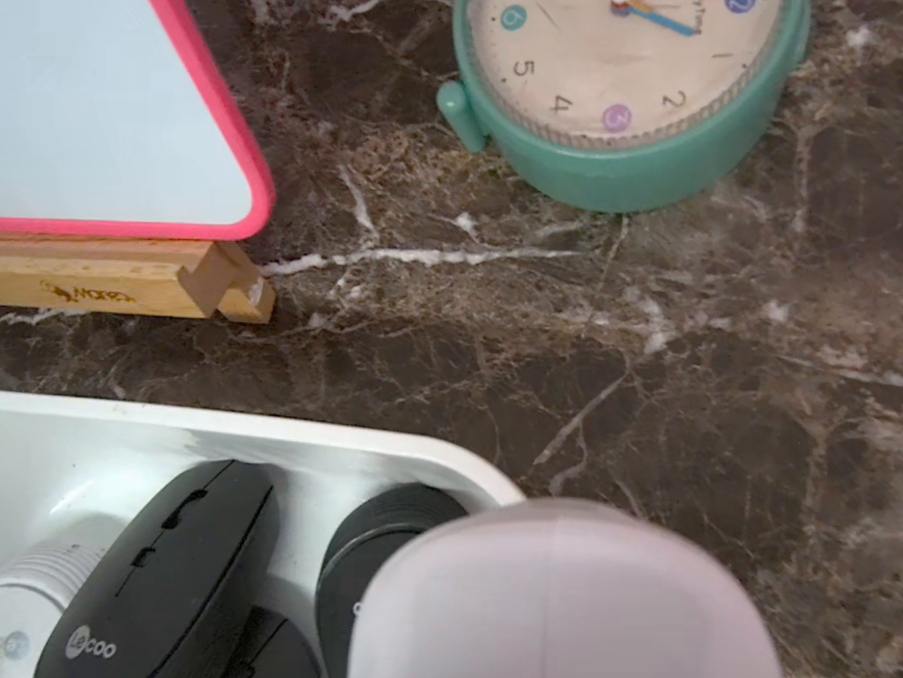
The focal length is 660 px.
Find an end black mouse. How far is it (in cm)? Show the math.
Position in the image: (150, 629)
Edge pixels: (88, 578), (232, 653)
Size in the image = √((232 − 88)² + (653 − 578)²) = 162 px
Actual size ≈ 5.3 cm
Depth = focal length × actual size ÷ size in the image = 660 × 5.3 ÷ 162 = 21.6 cm
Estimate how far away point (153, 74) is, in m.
0.18
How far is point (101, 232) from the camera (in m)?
0.24
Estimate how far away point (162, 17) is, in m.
0.17
